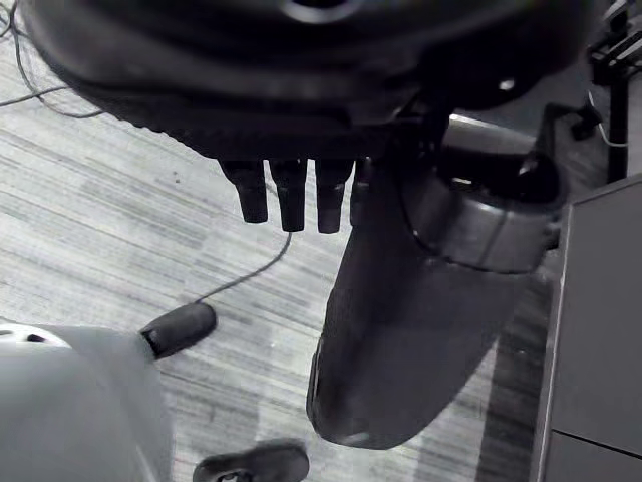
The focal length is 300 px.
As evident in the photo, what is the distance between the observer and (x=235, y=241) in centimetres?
59.6

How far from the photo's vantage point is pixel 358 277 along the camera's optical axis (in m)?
0.063

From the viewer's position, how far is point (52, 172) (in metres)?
0.541

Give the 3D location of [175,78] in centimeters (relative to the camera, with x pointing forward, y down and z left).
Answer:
(4.6, -2.6, 2.4)

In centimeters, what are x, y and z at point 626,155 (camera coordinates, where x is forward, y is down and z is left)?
(100.6, -32.4, -96.6)

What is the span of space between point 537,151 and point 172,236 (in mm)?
621

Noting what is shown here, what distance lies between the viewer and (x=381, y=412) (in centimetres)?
7.7

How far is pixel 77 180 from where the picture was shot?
549 millimetres

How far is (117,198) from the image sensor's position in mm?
560

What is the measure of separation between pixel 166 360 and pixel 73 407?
1.283ft

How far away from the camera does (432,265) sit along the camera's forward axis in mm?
52

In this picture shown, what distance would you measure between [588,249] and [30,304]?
89.3 cm

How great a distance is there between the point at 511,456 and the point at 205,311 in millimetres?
735

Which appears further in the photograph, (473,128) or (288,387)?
(288,387)

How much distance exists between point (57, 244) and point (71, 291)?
0.086 metres

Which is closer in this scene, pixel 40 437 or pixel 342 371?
pixel 342 371

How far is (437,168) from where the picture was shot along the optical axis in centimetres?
4.9

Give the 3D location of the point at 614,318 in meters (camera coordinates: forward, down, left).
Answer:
(0.399, 0.087, -0.366)

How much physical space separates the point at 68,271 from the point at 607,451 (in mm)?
820

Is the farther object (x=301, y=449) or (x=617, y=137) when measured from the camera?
(x=617, y=137)

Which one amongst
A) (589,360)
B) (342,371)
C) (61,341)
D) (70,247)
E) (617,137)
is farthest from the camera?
(617,137)

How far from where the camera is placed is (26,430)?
0.146 m

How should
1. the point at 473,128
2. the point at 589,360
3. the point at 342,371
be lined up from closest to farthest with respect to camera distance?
the point at 473,128
the point at 342,371
the point at 589,360
